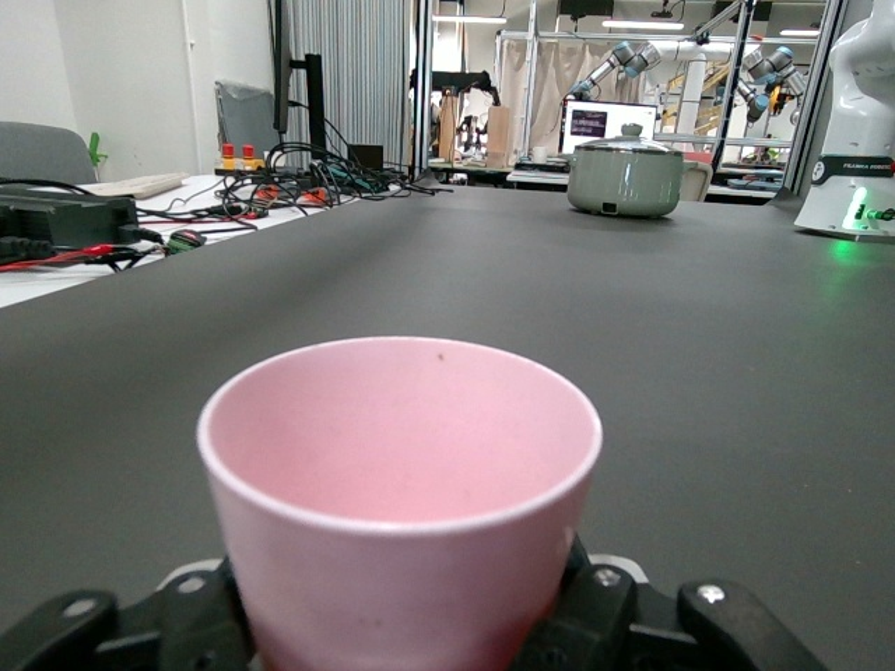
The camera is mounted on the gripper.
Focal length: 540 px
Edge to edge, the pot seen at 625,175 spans 23.2 cm.
